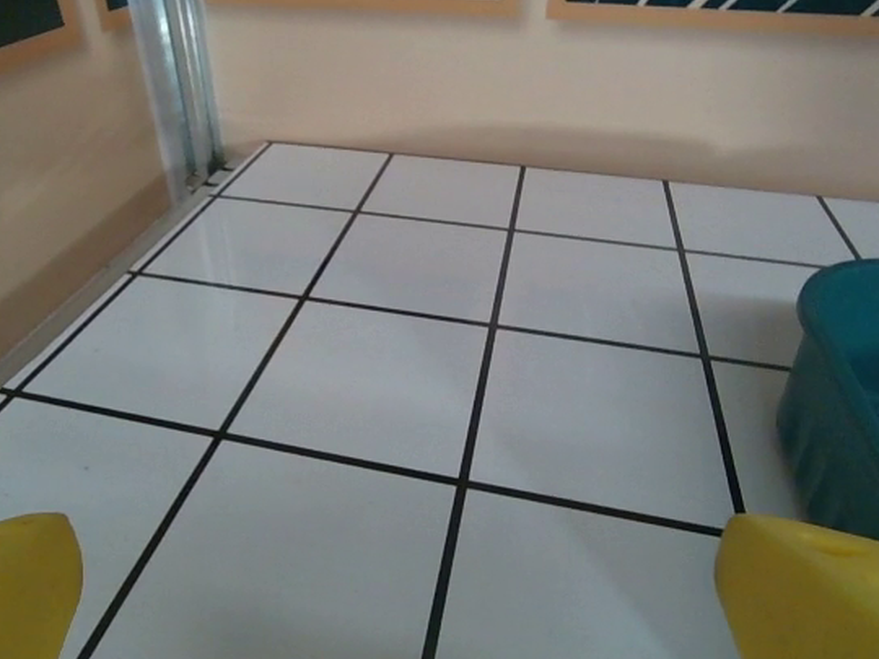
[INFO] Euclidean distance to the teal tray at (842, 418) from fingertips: 17 cm.
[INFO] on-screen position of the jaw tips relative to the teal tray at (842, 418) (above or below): Below.
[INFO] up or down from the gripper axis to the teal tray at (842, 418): Down.
